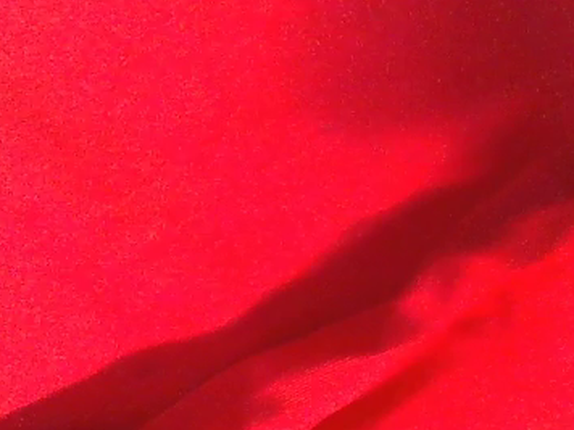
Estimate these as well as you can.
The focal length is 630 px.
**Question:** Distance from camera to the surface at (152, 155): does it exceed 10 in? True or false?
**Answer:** False.

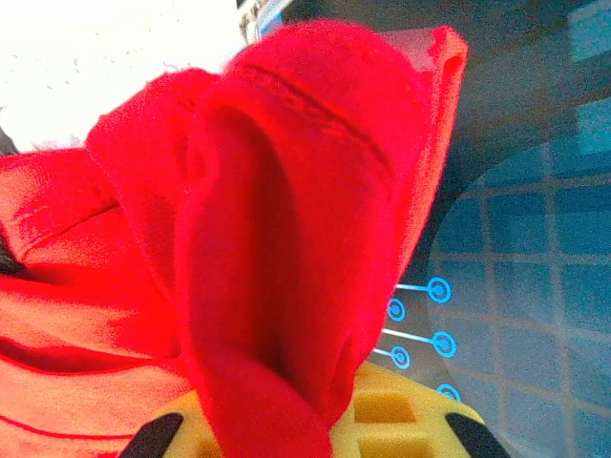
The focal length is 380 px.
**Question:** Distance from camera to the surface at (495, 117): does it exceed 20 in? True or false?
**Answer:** False.

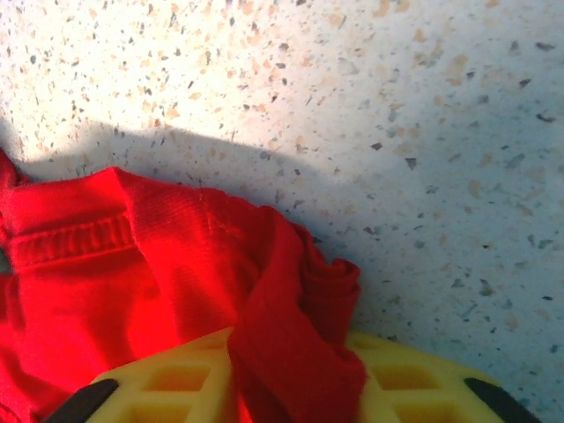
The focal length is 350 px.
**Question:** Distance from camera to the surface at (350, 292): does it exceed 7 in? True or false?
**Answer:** False.

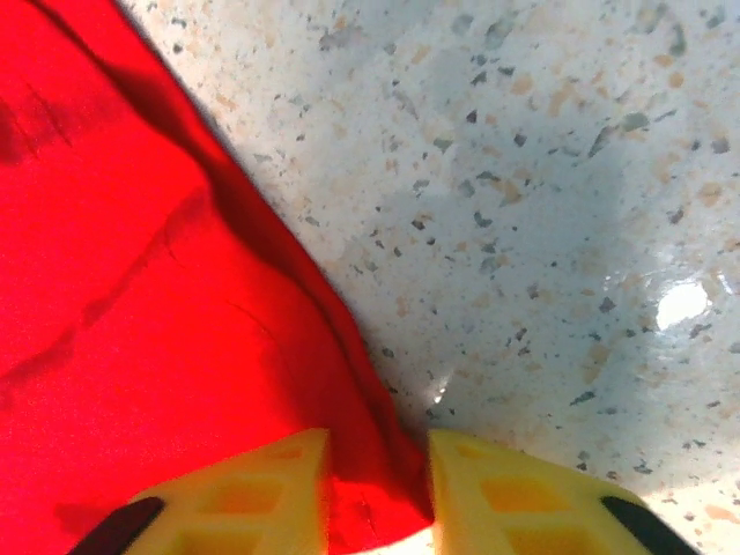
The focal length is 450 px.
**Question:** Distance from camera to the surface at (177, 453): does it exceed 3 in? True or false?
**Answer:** True.

